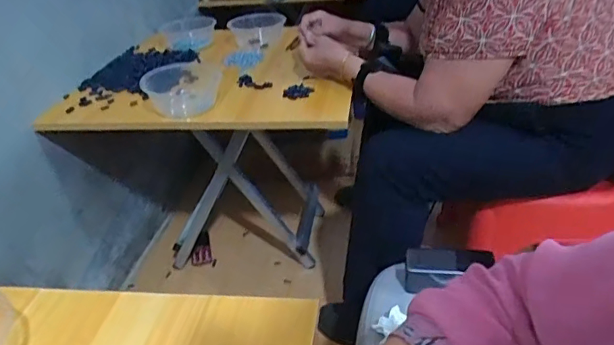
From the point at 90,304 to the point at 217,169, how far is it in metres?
0.69

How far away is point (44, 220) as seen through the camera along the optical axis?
1032 mm

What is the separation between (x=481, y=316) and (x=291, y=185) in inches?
45.85

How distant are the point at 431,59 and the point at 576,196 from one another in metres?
0.41

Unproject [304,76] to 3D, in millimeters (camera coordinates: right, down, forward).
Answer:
(-4, -198, 1043)

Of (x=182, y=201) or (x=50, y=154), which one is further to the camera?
(x=182, y=201)

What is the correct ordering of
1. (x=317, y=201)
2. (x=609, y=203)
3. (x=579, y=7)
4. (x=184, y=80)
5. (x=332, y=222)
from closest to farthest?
(x=579, y=7), (x=609, y=203), (x=184, y=80), (x=332, y=222), (x=317, y=201)

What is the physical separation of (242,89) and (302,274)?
51.8 centimetres

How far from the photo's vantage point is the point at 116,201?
1271 millimetres

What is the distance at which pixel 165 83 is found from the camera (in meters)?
1.08

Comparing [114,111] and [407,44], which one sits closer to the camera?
[114,111]

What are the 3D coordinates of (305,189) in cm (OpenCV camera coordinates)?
(-0.4, 5.0, 147.2)

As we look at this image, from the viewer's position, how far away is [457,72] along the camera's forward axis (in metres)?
0.80

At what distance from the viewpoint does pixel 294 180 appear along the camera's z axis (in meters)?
1.45

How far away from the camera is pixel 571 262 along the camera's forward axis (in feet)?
0.99

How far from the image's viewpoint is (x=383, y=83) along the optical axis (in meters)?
0.86

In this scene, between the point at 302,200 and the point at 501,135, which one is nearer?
the point at 501,135

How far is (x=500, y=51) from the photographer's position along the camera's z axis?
2.474 ft

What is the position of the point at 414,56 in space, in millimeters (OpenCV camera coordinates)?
(249, -269, 1166)

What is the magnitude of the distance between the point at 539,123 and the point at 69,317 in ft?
2.39

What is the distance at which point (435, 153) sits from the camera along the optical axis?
86.2 cm

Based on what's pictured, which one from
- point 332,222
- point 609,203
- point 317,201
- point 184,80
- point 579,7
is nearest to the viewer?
point 579,7

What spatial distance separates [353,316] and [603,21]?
27.86 inches
